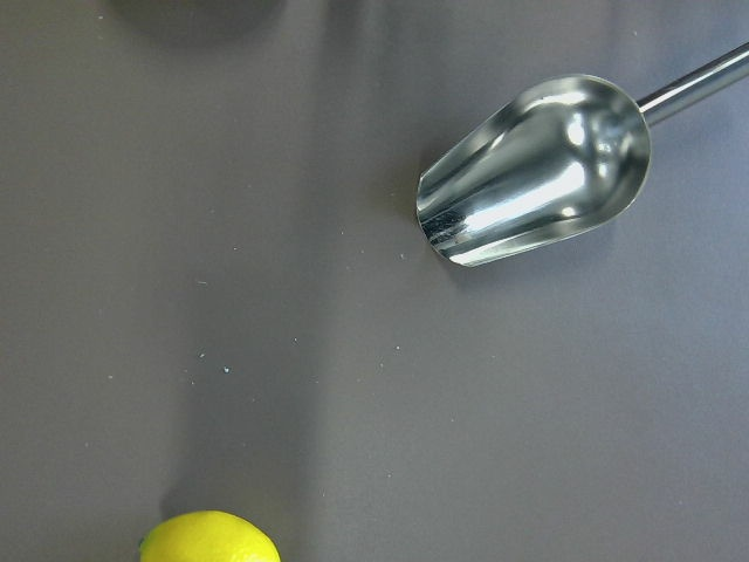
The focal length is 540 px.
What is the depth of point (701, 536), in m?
0.368
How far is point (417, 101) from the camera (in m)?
0.377
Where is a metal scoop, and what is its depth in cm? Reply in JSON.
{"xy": [555, 164], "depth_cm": 35.2}
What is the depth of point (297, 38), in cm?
37.9
